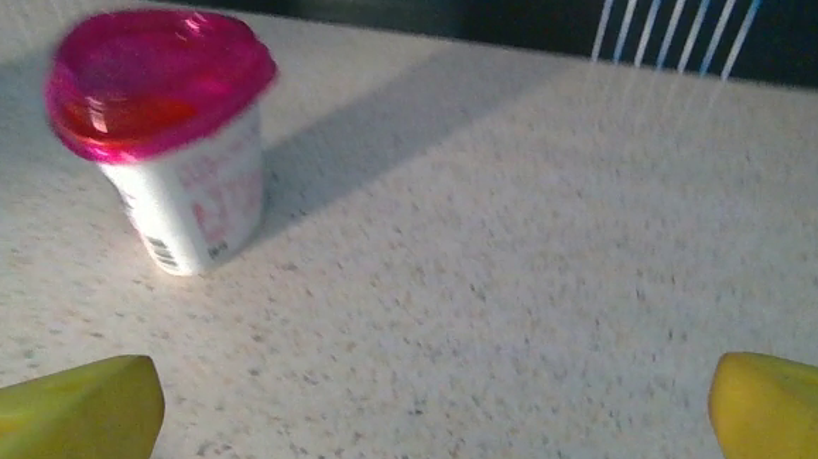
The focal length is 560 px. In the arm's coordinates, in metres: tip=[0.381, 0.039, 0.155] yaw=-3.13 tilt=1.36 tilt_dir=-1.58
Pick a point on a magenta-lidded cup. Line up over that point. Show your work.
Magenta-lidded cup: at (163, 137)
Going straight down, the gripper lands: below the image
Offset right in the image ≈ -0.101 m
Offset up in the image ≈ 0.125 m
Image right, in the arm's axes = (cos(yaw), sin(yaw)) = (cos(-3.13), sin(-3.13)) = (-1.000, -0.012)
Image up, in the arm's axes = (-sin(yaw), cos(yaw)) = (0.012, -1.000)
Move = offset right · image right + offset up · image up = -0.101 · (-1.000, -0.012) + 0.125 · (0.012, -1.000) = (0.103, -0.124) m
Goal = tip + move = (0.381, 0.039) + (0.103, -0.124) = (0.484, -0.085) m
Length of the move = √(0.103² + (-0.124)²) = 0.161 m
Lined up before the move (within 0.02 m)? 0.161 ≥ 0.02, so no
